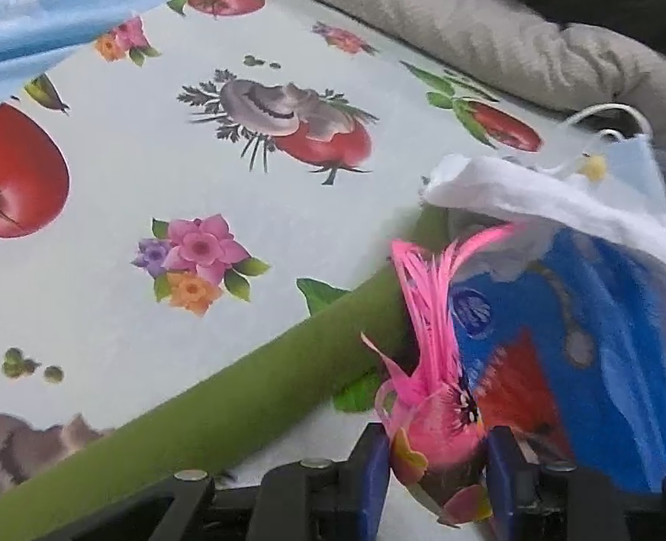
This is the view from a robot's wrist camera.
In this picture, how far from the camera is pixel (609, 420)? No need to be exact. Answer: 0.19 m.
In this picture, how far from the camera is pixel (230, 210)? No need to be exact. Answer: 0.28 m.
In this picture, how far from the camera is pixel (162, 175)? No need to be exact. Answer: 0.28 m.
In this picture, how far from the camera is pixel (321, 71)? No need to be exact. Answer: 0.39 m.
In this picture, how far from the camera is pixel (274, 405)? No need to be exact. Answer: 0.20 m.
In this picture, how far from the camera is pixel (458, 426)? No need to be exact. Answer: 0.14 m.
